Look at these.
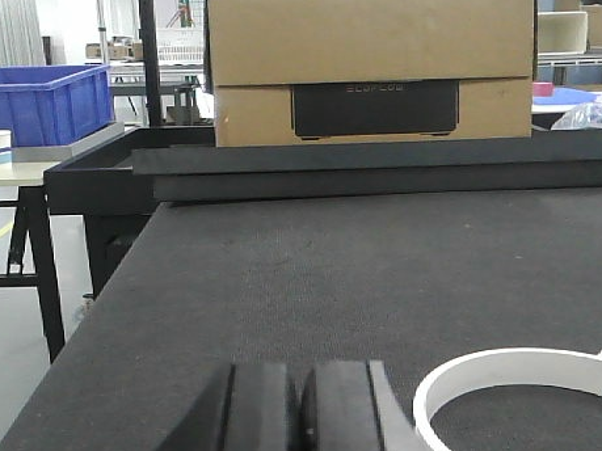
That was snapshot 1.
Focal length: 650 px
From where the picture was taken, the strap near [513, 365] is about four hundred sixty-six millimetres away.
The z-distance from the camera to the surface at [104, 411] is four hundred thirty-six millimetres.
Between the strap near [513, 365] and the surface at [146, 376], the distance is two hundred sixty-six millimetres.
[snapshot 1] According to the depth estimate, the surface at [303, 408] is ninety-five millimetres from the camera.
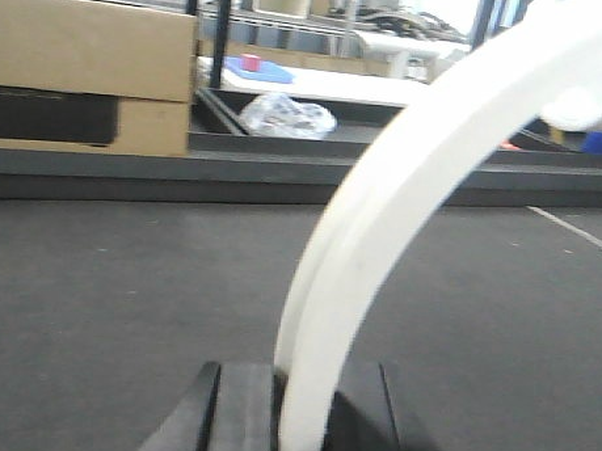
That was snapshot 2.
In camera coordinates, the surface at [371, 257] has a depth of ninety-two millimetres.
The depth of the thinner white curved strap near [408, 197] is ninety millimetres.
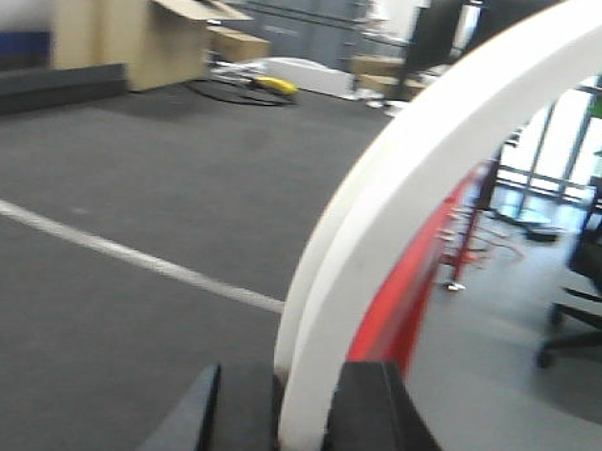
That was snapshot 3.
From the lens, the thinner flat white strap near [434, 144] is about ninety-three millimetres away.
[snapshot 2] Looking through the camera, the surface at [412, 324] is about eight hundred two millimetres away.
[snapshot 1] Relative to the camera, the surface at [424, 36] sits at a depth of nine hundred eighty-four millimetres.
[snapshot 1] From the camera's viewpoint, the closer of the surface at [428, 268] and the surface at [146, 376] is the surface at [146, 376].
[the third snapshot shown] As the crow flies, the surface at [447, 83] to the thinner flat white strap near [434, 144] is twenty-two millimetres.
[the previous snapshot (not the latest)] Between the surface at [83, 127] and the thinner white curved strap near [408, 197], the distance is nine hundred sixty-five millimetres.
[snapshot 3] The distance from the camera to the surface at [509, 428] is two thousand three hundred fifty-two millimetres.
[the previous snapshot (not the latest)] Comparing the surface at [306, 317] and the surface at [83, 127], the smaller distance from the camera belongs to the surface at [306, 317].
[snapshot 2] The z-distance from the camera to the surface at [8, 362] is six hundred thirteen millimetres.
